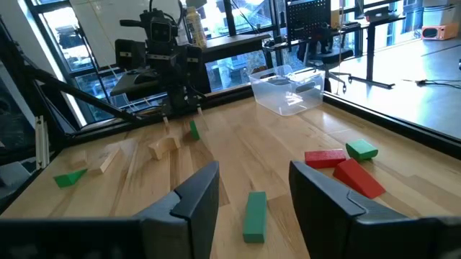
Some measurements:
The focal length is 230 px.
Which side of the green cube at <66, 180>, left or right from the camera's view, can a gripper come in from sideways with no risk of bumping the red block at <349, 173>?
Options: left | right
left
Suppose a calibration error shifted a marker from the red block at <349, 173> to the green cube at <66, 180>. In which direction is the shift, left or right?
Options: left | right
left
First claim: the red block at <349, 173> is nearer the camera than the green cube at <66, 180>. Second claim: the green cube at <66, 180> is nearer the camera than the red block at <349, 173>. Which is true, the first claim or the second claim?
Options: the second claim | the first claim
the first claim
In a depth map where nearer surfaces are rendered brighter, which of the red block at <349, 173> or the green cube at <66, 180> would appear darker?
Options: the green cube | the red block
the green cube
